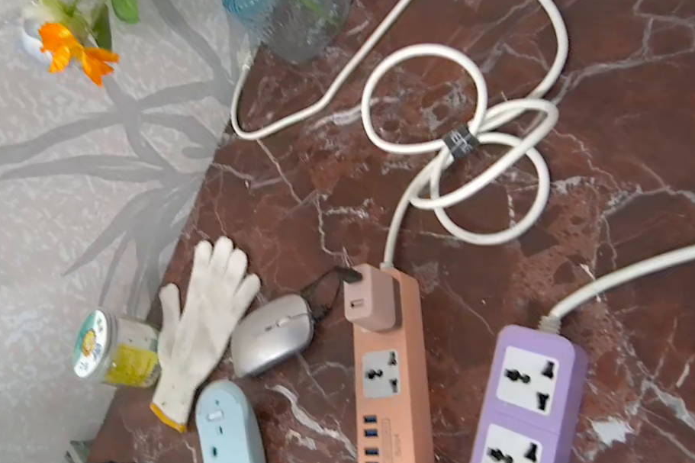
- Of the two, the purple power strip and the silver wireless mouse, which is closest to the camera?
[1] the silver wireless mouse
[2] the purple power strip
- [2]
- I'm about to grab the silver wireless mouse. How wide is it?
[1] 0.119 m
[2] 0.057 m
[3] 0.083 m
- [2]
